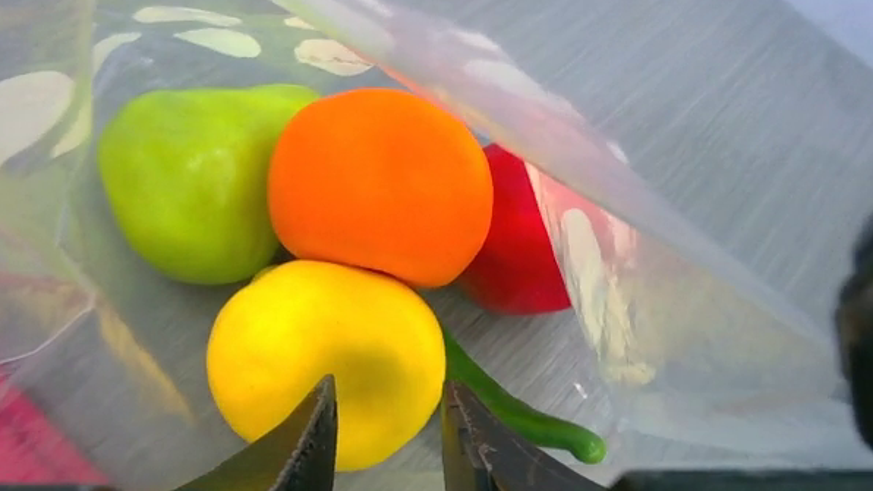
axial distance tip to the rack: No rack visible
thin green pod position in the image: (525, 416)
end effector approach offset of the yellow fruit: 0.8 inches
camera depth of the fake food near (378, 182): 7.1 inches
